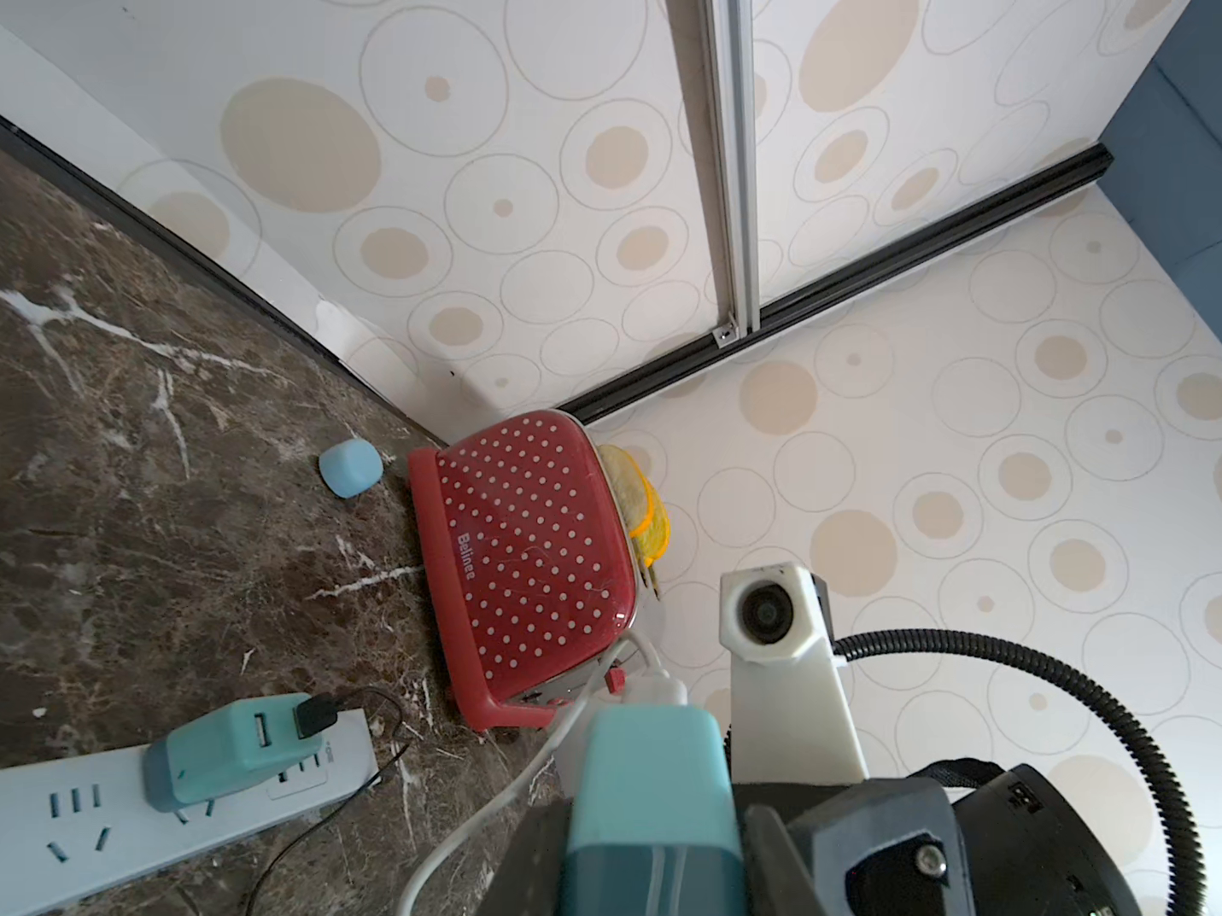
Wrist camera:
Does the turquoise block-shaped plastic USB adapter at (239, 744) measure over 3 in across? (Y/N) N
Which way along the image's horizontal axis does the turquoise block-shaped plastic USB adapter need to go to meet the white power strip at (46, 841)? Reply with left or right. left
